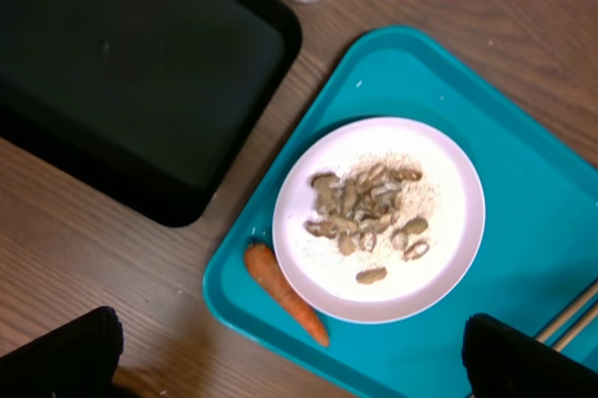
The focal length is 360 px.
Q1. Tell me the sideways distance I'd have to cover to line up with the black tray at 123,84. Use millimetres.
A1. From here, 136 mm left.

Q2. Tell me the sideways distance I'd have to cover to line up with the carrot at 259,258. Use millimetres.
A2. From here, 28 mm left.

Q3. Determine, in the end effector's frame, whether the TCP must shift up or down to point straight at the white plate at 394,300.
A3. Shift down.

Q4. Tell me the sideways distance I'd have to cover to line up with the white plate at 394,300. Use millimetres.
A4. From here, 97 mm right.

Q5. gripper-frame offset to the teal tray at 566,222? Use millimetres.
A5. Go 263 mm right, 99 mm down and 229 mm forward.

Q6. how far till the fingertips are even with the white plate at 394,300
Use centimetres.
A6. Roughly 19.5 cm.

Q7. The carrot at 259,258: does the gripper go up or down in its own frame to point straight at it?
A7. For pointing at the carrot at 259,258, the required vertical shift in gripper coordinates is down.

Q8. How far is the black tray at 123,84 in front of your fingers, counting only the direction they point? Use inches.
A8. That'd be 8.9 in.

